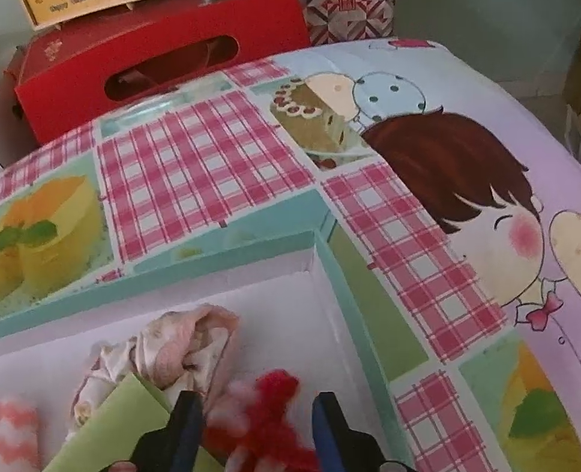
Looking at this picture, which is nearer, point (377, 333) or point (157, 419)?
point (157, 419)

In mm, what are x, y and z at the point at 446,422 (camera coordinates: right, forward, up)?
(70, 135, -77)

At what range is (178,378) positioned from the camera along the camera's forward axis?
0.413 ft

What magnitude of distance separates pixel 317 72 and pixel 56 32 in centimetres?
38.5

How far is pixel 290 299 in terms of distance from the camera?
6.75 inches

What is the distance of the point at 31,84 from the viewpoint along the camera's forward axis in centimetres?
29.4

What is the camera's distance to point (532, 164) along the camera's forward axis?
0.711 feet

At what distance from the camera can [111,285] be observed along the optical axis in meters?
0.153

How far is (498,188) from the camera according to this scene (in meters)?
0.206

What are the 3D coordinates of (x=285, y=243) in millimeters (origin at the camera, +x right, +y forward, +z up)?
(-2, 165, -3)

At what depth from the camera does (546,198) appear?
0.651 ft

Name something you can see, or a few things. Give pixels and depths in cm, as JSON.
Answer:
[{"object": "green cloth", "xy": [126, 422], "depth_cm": 11.0}]

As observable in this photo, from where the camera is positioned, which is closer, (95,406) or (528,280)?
(95,406)

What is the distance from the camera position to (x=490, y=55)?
2.846ft

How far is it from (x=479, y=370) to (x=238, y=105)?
23.7cm

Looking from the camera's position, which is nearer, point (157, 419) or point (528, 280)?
point (157, 419)

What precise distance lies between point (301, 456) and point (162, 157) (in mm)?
206

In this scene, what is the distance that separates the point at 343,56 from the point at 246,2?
0.142 meters
